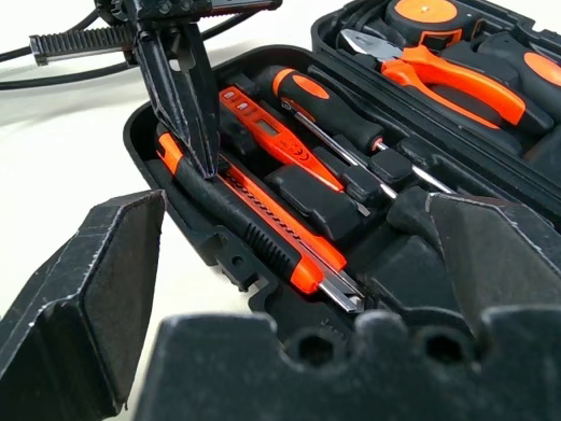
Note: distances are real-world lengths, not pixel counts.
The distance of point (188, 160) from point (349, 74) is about 117 millimeters.
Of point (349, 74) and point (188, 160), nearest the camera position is point (188, 160).
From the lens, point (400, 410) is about 43 millimeters away.
